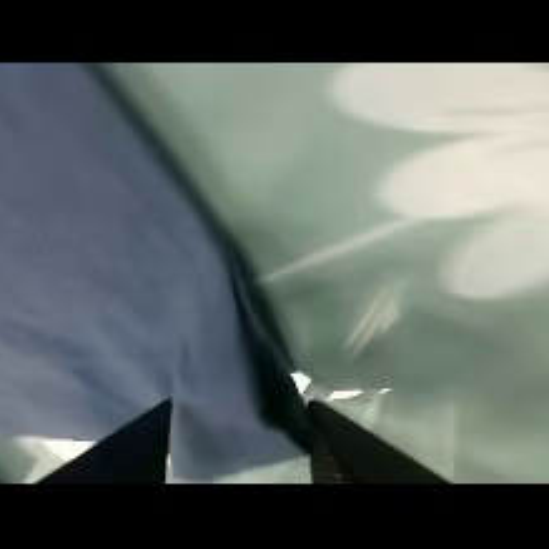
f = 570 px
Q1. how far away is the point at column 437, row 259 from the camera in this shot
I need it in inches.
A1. 5.4

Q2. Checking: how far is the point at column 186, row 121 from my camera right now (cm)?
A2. 14.8

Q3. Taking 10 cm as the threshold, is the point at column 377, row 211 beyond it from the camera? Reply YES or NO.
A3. YES

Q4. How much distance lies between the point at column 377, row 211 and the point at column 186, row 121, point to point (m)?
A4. 0.054

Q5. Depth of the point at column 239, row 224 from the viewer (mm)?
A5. 159

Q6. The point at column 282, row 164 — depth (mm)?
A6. 143

